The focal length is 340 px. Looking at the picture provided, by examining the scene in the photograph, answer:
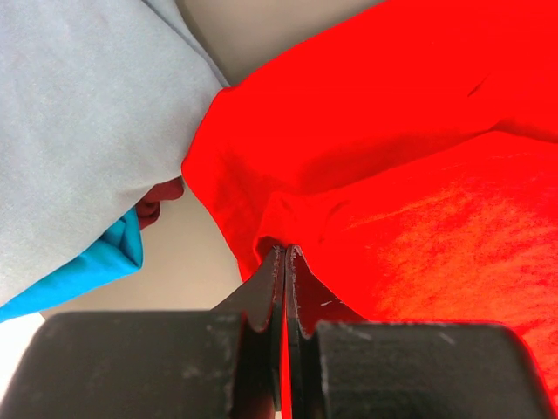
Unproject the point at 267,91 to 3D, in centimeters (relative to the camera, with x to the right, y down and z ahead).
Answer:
(-0.8, -6.0, 17.3)

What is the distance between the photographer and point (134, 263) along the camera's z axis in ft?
0.610

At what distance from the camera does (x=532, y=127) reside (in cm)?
16.5

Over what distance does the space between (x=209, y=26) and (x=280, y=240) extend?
0.395 feet

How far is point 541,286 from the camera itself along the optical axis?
0.201 meters

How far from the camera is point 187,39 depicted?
0.534ft

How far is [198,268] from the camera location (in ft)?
0.814

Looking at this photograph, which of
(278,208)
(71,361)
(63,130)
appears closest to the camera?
(71,361)

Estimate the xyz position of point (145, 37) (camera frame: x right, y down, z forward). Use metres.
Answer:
(-0.063, -0.078, 0.154)

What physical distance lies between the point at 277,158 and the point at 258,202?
0.029m

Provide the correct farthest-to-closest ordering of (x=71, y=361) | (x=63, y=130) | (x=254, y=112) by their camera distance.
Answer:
1. (x=254, y=112)
2. (x=63, y=130)
3. (x=71, y=361)

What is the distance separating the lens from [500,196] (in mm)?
184

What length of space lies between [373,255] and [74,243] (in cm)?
16.7

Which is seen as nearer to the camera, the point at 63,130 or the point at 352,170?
the point at 63,130

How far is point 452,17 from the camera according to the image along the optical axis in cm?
15.0

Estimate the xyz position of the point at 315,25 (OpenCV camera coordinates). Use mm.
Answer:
(15, -89, 164)

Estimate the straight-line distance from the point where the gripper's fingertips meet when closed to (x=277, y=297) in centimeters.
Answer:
6.1

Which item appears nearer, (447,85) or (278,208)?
(447,85)

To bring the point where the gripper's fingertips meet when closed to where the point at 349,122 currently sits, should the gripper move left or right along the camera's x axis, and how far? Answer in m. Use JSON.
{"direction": "right", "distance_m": 0.034}

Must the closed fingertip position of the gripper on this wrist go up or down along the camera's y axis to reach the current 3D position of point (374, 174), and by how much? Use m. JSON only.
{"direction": "up", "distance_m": 0.039}

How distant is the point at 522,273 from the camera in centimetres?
20.0

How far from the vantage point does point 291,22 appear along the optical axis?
0.543 feet

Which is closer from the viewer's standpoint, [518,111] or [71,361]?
[71,361]

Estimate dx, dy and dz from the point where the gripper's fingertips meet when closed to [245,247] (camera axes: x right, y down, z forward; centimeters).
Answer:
(-2.5, 0.4, 6.2)

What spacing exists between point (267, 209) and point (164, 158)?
64 mm

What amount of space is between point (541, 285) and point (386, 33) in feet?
0.561

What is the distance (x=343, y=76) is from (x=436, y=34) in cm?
4.5
